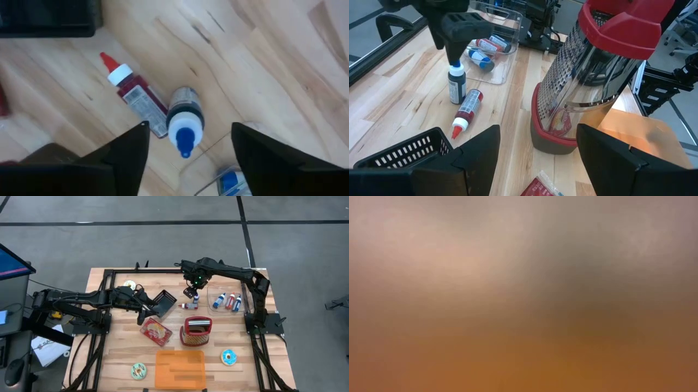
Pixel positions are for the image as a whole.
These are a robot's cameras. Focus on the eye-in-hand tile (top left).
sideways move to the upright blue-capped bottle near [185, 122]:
left 0.2 cm
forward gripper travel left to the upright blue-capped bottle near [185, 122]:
2.7 cm
